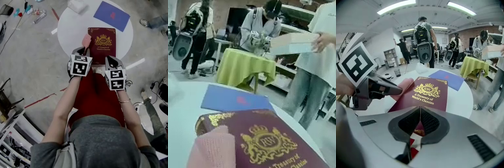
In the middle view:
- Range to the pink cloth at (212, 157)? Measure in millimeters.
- 90 mm
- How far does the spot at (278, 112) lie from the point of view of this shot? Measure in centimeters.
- 37.2 cm
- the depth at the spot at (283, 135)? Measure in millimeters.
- 193 mm
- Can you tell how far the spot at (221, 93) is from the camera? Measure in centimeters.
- 36.4 cm
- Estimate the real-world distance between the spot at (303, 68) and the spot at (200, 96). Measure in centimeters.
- 102.6 cm
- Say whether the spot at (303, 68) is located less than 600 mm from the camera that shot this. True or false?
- False
